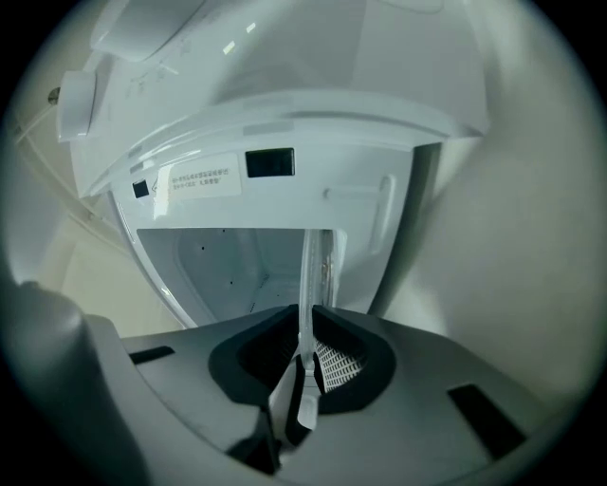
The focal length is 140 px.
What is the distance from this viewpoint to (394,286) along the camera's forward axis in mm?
97

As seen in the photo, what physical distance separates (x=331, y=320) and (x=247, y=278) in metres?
0.32

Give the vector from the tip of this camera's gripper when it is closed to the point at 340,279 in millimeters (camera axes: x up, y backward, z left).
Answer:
(28, 20, -28)

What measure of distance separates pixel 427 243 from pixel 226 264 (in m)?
0.31

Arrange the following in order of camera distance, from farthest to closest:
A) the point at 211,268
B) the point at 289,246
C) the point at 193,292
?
the point at 289,246
the point at 211,268
the point at 193,292

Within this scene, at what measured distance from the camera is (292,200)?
0.06m

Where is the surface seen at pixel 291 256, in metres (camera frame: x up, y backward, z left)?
(-0.049, -0.402, 0.041)

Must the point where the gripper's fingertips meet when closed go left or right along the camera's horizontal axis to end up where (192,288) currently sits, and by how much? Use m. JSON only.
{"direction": "left", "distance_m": 0.144}

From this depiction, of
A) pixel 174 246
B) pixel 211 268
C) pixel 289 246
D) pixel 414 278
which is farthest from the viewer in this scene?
pixel 289 246

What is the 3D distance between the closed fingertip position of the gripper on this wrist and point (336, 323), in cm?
3.9

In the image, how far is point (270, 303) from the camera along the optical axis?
0.35 m

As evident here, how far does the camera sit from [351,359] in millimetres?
63

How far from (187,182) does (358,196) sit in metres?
0.09

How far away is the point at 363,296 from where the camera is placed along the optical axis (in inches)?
3.67

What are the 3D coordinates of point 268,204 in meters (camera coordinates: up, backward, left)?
(0.017, -0.066, 0.018)

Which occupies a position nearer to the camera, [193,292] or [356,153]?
[356,153]

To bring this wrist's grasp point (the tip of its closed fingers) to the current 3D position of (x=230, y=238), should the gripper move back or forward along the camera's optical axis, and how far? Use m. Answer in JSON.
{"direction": "forward", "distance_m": 0.181}

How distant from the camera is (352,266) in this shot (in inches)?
3.18

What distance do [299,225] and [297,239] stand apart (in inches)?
12.07

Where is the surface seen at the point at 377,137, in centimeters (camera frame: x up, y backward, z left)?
(4.1, -4.6, -2.8)

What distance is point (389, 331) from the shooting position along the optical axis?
6.2 centimetres

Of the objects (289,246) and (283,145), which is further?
(289,246)

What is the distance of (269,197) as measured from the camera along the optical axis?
64 mm

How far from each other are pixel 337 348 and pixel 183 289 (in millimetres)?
181

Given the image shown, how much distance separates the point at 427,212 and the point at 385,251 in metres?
0.03

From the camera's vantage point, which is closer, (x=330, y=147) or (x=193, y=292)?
(x=330, y=147)

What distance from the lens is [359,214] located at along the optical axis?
6.6 centimetres
